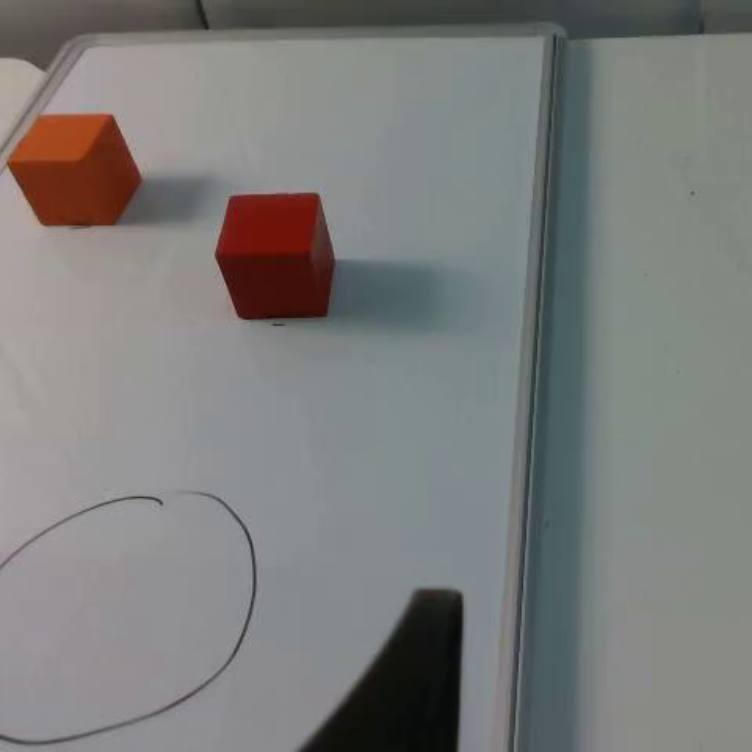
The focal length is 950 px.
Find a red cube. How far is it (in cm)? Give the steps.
Location: (278, 254)
Opposite edges: (272, 195), (276, 317)
Apparent span = √((276 - 272)² + (317 - 195)²) = 122 px
True span ≈ 6.7 cm
Distance from the camera = focal length · true span / apparent span = 950 · 6.7 / 122 = 52.2 cm
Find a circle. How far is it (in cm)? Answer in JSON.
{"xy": [118, 621], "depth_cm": 42.8}
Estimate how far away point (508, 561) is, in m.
0.434
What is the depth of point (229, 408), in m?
0.504
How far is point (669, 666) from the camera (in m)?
0.400
